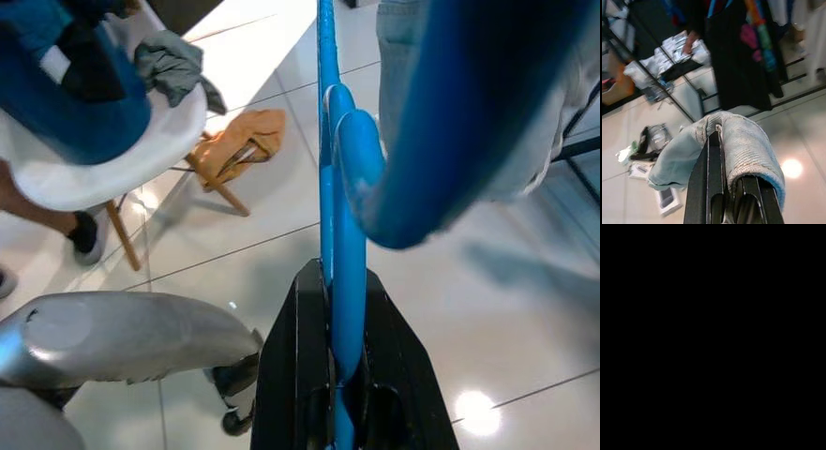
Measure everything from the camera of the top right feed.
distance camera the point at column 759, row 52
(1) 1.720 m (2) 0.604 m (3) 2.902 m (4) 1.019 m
(2) 0.604 m
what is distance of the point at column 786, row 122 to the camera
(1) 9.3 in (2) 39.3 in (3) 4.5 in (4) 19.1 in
(2) 39.3 in
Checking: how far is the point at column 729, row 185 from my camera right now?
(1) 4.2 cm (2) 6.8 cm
(2) 6.8 cm
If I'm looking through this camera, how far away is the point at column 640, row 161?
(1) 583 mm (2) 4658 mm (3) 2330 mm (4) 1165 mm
(4) 1165 mm
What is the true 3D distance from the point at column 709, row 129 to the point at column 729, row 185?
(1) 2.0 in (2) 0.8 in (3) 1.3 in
(1) 2.0 in
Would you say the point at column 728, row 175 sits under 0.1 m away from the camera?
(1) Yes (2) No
(1) Yes
